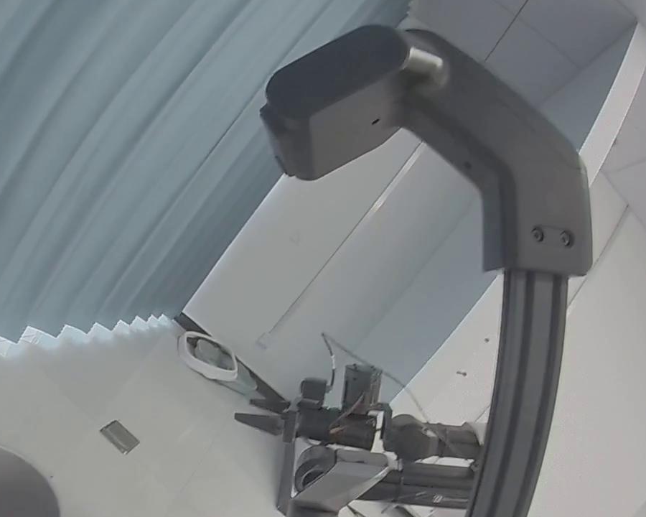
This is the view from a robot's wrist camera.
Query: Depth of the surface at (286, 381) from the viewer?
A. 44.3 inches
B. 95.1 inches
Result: B
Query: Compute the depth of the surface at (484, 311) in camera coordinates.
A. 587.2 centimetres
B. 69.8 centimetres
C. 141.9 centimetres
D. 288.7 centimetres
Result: C
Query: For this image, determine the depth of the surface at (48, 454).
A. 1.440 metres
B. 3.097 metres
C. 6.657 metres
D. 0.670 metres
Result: D
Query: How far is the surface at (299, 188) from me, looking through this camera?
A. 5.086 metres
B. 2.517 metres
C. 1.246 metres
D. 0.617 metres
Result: B
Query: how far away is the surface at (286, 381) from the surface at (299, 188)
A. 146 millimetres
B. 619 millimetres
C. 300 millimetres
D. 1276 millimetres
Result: D
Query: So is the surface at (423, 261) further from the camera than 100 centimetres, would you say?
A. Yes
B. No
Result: A
